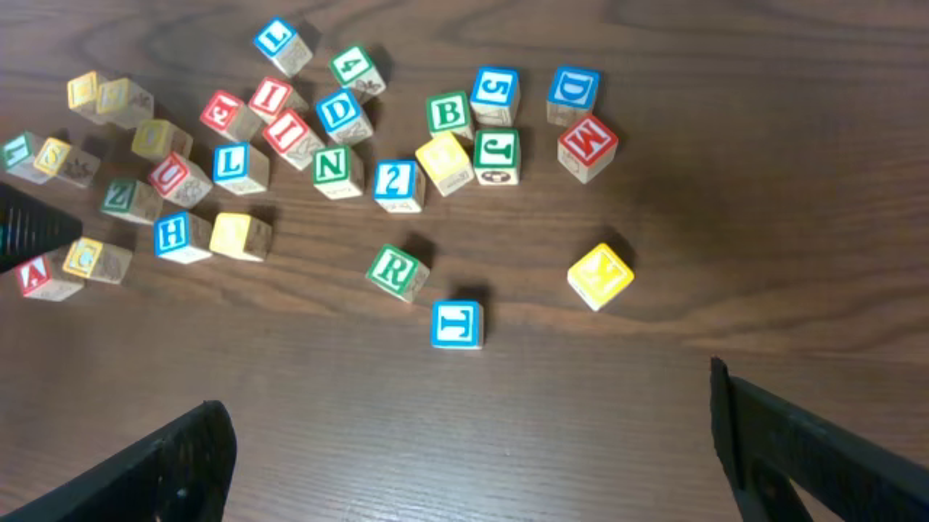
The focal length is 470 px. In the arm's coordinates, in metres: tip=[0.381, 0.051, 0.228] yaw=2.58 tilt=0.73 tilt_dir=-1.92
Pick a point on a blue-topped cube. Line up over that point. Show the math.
Blue-topped cube: pixel (456, 316)
Going straight down, the gripper lands at: (525, 406)
Gap right in the picture ≈ -0.042 m
Gap up in the picture ≈ 0.057 m
Picture right, in the arm's axes = (cos(yaw), sin(yaw)) = (cos(2.58), sin(2.58)) = (-0.846, 0.533)
Picture up, in the arm's axes = (-sin(yaw), cos(yaw)) = (-0.533, -0.846)
Move = gap right × picture right + gap up × picture up = -0.042 × (-0.846, 0.533) + 0.057 × (-0.533, -0.846) = (0.005, -0.071) m
Goal = tip + move = (0.381, 0.051) + (0.005, -0.071) = (0.386, -0.020) m
Distance to move = √(0.005² + (-0.071)²) = 0.071 m
Lined up already (within 0.02 m)? 0.071 ≥ 0.02, so no
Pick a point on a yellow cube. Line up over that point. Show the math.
Yellow cube: pixel (443, 158)
Going straight down, the gripper lands at: (525, 406)
Gap right in the picture ≈ -0.052 m
Gap up in the picture ≈ 0.171 m
Picture right, in the arm's axes = (cos(yaw), sin(yaw)) = (cos(2.58), sin(2.58)) = (-0.846, 0.533)
Picture up, in the arm's axes = (-sin(yaw), cos(yaw)) = (-0.533, -0.846)
Move = gap right × picture right + gap up × picture up = -0.052 × (-0.846, 0.533) + 0.171 × (-0.533, -0.846) = (-0.047, -0.172) m
Goal = tip + move = (0.381, 0.051) + (-0.047, -0.172) = (0.334, -0.121) m
Distance to move = √((-0.047)² + (-0.172)²) = 0.178 m
Lined up already (within 0.02 m)? 0.178 ≥ 0.02, so no
